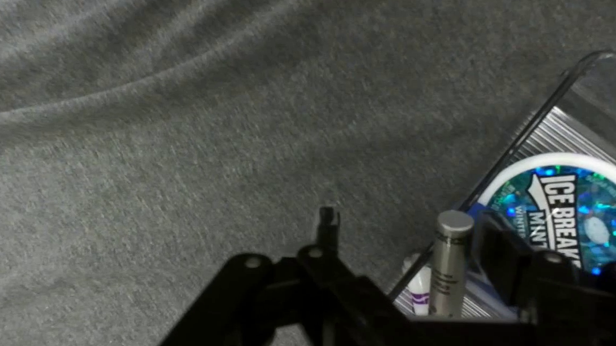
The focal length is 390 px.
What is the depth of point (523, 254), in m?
0.128
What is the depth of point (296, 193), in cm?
23.9
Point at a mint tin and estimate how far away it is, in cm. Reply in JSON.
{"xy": [576, 213], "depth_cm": 18.5}
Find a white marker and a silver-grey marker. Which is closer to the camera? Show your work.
White marker: at (419, 291), depth ≈ 22.3 cm
Silver-grey marker: at (448, 267), depth ≈ 16.3 cm
Depths: 16.3 < 22.3
Closer: silver-grey marker
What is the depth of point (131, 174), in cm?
24.6
